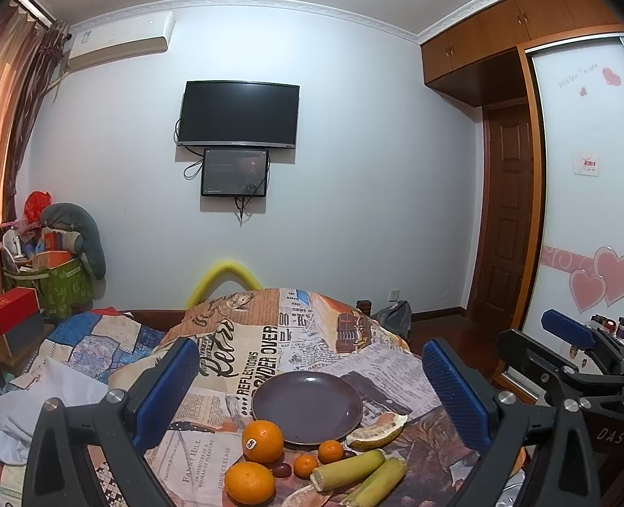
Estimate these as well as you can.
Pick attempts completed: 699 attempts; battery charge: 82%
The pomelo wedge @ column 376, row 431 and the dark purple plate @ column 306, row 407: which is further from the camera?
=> The dark purple plate.
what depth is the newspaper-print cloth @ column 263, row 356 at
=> About 0.63 m.
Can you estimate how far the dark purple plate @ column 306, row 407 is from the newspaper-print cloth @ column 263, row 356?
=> About 0.23 m.
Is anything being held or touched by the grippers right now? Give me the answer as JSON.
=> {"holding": null, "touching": null}
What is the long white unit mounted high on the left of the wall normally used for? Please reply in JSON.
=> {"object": "air conditioner", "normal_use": "cooling or heating the room"}
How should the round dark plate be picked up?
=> Grip the rim and keep it level.
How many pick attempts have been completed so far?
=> So far, 699 pick attempts have been completed.
